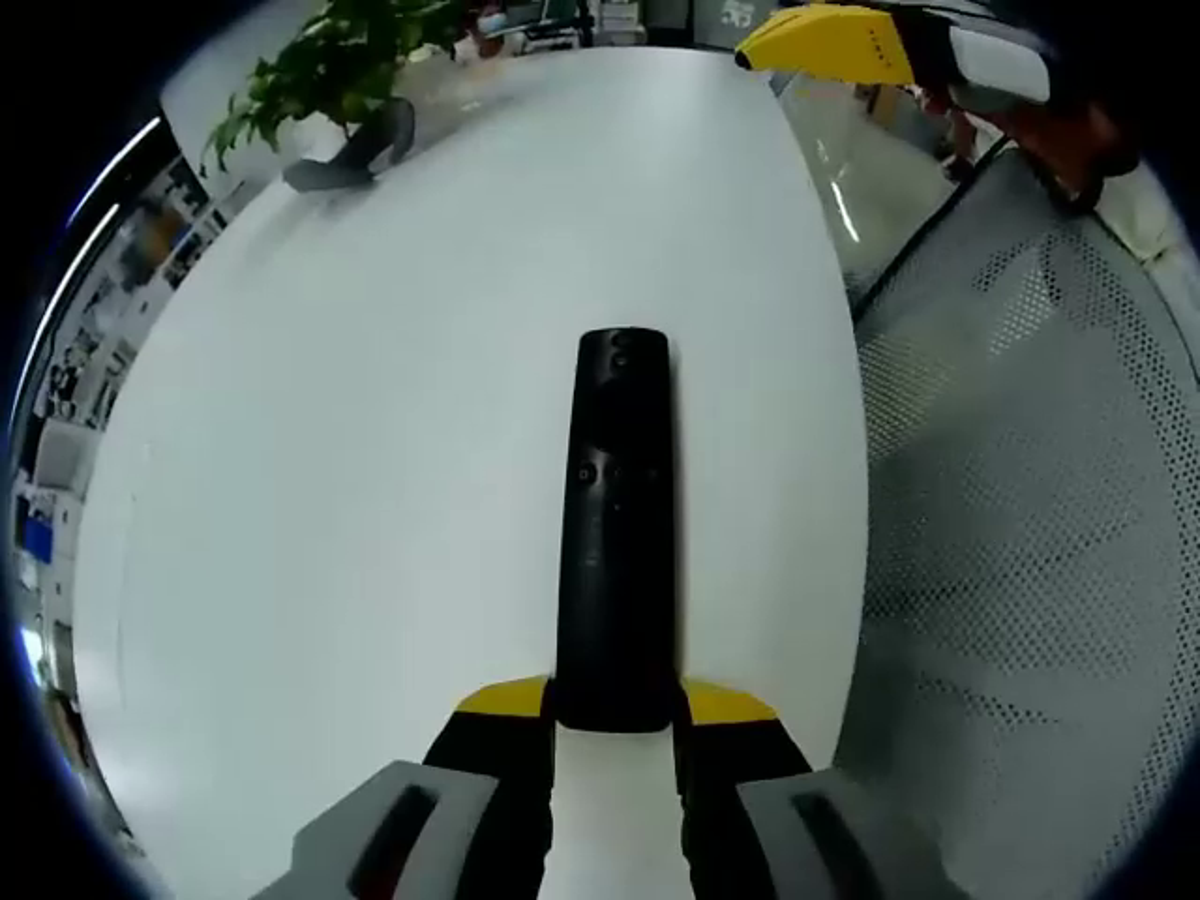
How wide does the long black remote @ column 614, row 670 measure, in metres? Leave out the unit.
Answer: 0.035
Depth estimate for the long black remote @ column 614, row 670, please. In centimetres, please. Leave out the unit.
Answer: 10.7
